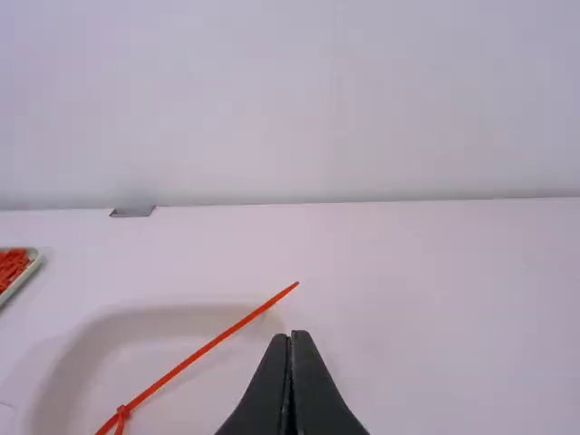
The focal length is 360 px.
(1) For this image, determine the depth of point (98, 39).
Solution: Around 47.5 centimetres
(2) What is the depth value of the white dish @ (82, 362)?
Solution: Around 29.7 centimetres
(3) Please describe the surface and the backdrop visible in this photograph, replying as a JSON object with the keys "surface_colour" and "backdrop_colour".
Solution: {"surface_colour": "white", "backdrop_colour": "white"}
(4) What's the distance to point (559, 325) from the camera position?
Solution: Around 35.3 centimetres
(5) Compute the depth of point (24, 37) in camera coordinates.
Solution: Around 47.3 centimetres
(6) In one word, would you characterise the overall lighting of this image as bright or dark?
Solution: Bright
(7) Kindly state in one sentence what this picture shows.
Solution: A dark, pointed gripper is seen in front of a pale tabletop, with a thin red-orange strip extending over a shallow whitish tray and another tray of red-orange material partly visible at the left edge.
